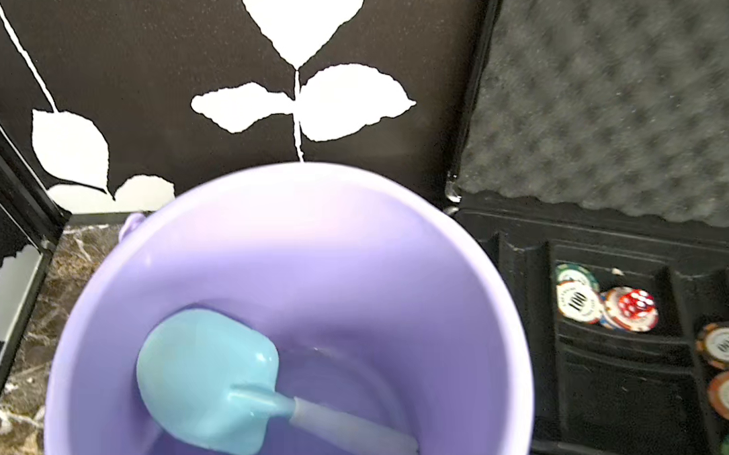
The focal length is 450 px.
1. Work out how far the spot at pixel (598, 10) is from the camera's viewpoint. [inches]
13.4
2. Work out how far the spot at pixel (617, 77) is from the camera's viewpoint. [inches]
14.4
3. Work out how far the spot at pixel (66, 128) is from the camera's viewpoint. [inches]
16.1
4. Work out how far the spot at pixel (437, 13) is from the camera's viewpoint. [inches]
14.6
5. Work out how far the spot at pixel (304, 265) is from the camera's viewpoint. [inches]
11.8
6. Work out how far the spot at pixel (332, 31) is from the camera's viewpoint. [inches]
14.7
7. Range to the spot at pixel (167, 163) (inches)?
17.8
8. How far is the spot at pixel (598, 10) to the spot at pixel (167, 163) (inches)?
15.2
